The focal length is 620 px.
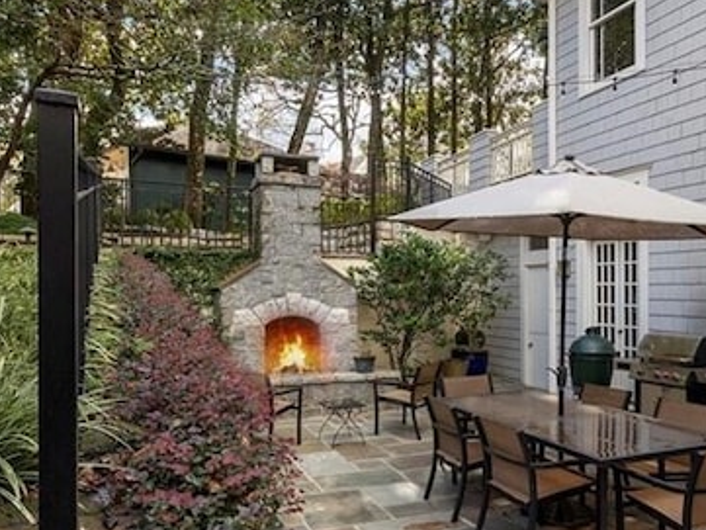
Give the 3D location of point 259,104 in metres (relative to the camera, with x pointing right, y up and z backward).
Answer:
(-1.86, 3.30, -13.33)

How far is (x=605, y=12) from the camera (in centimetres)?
745

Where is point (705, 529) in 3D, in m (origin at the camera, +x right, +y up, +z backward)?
(1.72, -1.29, -2.80)

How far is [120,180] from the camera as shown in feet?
32.7

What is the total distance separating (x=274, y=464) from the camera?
1.89m

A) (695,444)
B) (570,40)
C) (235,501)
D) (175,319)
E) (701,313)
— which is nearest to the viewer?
(235,501)

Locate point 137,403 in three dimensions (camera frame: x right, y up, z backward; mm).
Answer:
(-768, -511, -2362)

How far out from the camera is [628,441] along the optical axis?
3356mm

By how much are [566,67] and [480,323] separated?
3915 mm

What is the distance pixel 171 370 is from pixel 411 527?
83.2 inches

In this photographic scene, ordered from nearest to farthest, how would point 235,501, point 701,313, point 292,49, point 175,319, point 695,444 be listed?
point 235,501
point 695,444
point 175,319
point 701,313
point 292,49

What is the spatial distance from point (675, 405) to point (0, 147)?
39.4 feet

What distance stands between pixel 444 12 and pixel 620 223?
12.2 m

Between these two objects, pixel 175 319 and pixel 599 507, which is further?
pixel 175 319

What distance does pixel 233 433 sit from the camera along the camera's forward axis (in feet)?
6.65

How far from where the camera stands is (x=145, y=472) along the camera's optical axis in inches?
71.8

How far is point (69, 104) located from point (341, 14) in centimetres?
1362

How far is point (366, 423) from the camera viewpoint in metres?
7.10

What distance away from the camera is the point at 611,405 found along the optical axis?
4.61m

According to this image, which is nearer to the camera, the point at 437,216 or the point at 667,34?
the point at 437,216

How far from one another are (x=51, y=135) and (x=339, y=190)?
37.4 feet

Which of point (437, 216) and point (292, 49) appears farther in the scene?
point (292, 49)

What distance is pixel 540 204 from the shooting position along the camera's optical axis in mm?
3619
